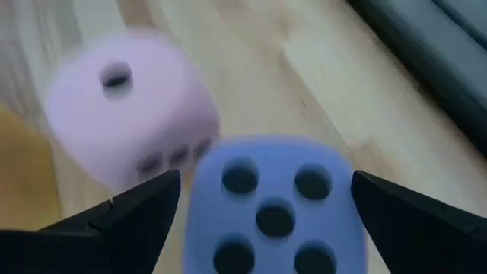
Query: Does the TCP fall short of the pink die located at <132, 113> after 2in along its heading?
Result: No.
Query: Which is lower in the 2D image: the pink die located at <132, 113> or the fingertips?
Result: The fingertips.
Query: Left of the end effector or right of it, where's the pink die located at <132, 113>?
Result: Left.
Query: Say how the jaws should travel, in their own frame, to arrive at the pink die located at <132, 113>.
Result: Left 2.7in, then up 0.9in, then forward 1.1in.
